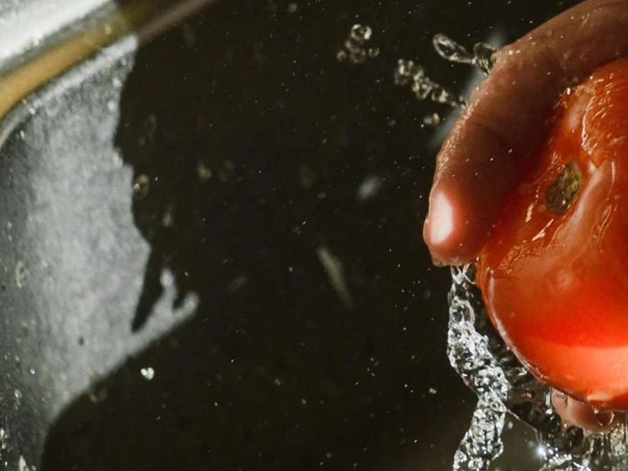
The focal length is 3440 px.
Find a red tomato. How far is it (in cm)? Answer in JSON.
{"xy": [612, 249], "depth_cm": 82.9}
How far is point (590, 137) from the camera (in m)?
0.852
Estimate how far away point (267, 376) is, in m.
0.976
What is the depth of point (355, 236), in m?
0.979
